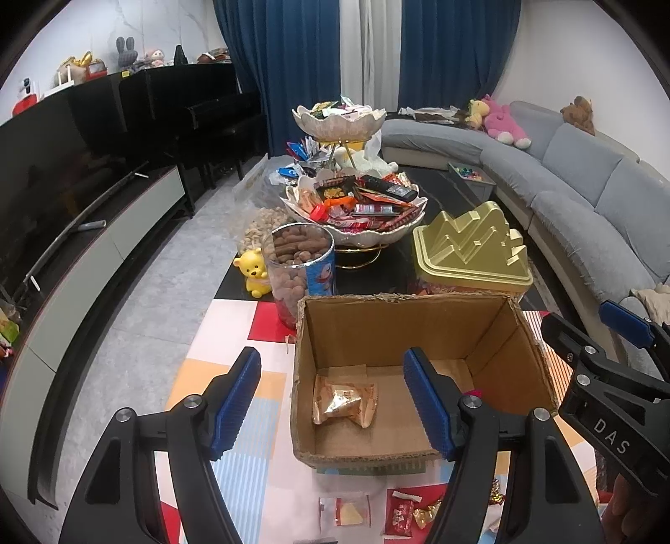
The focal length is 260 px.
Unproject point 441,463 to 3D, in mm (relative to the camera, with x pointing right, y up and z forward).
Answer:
(138, -226, 246)

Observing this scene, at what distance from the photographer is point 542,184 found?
3.075ft

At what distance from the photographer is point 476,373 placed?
1.006 ft

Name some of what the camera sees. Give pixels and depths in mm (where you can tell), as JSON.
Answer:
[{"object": "open brown cardboard box", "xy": [418, 327], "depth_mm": 275}, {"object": "gold foil snack packet", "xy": [343, 400], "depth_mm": 268}, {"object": "loose wrapped snacks", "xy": [401, 517]}]

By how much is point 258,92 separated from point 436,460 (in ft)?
9.201

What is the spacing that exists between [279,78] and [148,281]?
2090 millimetres

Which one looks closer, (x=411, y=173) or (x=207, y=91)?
(x=411, y=173)

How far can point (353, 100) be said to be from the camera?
1.955 metres

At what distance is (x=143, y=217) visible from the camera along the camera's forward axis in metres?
1.051

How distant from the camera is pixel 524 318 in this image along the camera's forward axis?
218mm

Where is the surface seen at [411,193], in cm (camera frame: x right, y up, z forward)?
(15.4, 17.7, 46.5)

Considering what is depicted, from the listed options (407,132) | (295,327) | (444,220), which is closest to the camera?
(444,220)

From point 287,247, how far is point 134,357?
0.921 meters

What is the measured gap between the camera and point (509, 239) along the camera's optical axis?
31.8 centimetres

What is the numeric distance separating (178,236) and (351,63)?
2.069 meters

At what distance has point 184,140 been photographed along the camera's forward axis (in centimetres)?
126.2

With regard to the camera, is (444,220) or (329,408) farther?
(444,220)

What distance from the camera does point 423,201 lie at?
0.463 meters
